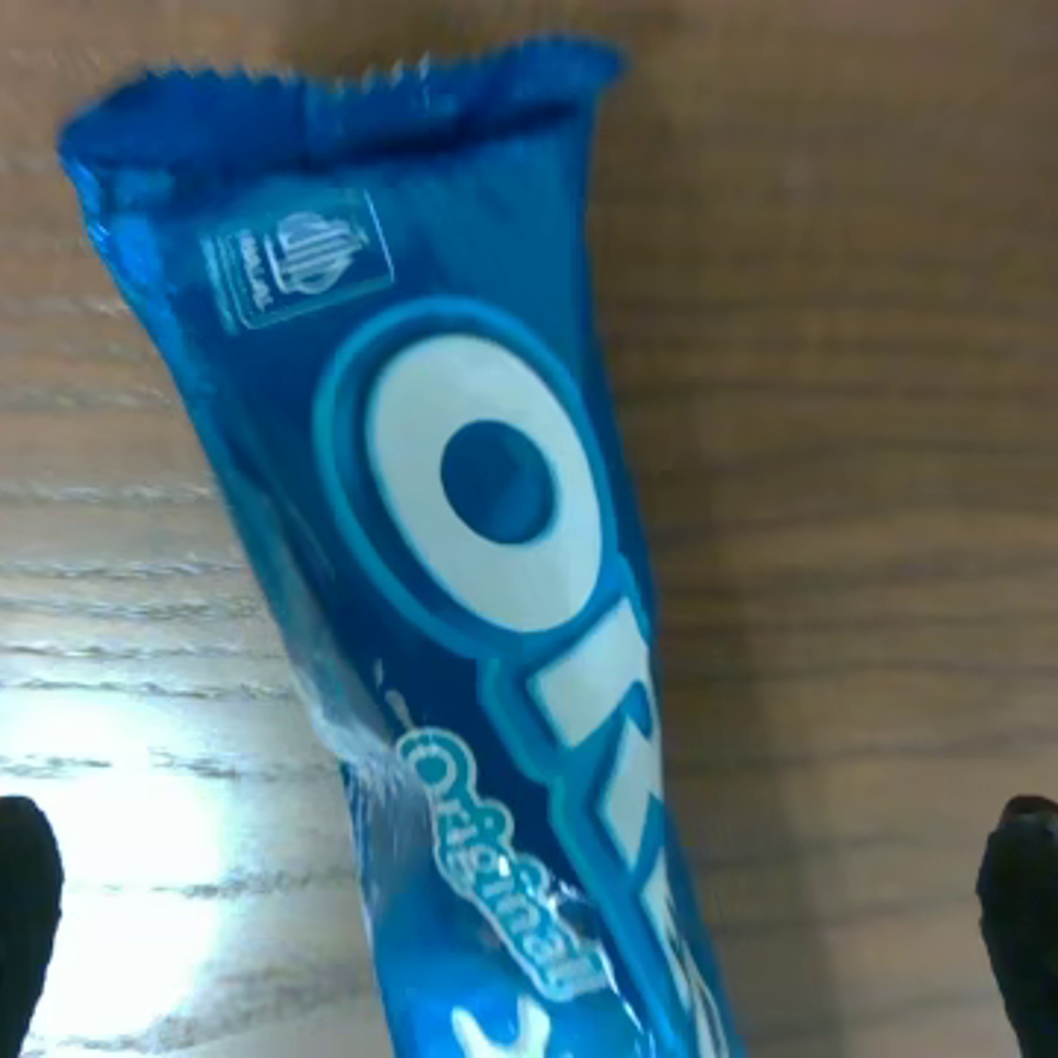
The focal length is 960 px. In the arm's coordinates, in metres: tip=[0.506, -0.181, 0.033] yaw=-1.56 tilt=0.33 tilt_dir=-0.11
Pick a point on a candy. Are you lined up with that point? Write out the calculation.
Candy: at (336, 221)
Going straight down, the gripper lands at: (512, 875)
Offset right in the image ≈ -0.016 m
Offset up in the image ≈ 0.064 m
Image right, in the arm's axes = (cos(yaw), sin(yaw)) = (cos(-1.56), sin(-1.56)) = (0.011, -1.000)
Image up, in the arm's axes = (-sin(yaw), cos(yaw)) = (1.000, 0.011)
Move = offset right × image right + offset up × image up = -0.016 × (0.011, -1.000) + 0.064 × (1.000, 0.011) = (0.064, 0.017) m
Goal = tip + move = (0.506, -0.181) + (0.064, 0.017) = (0.570, -0.164) m
Distance to move = √(0.064² + 0.017²) = 0.066 m
Lined up (within 0.02 m)? 0.066 ≥ 0.02, so no
